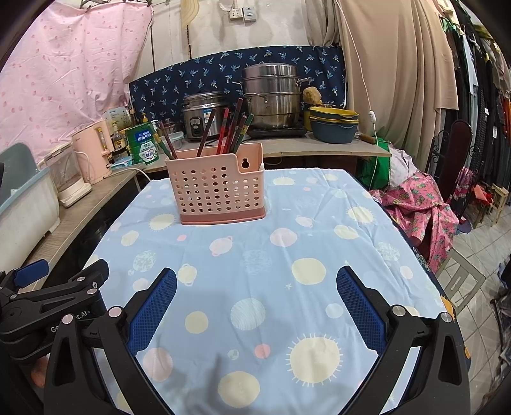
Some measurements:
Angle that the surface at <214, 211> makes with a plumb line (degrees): 2°
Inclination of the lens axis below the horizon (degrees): 34°
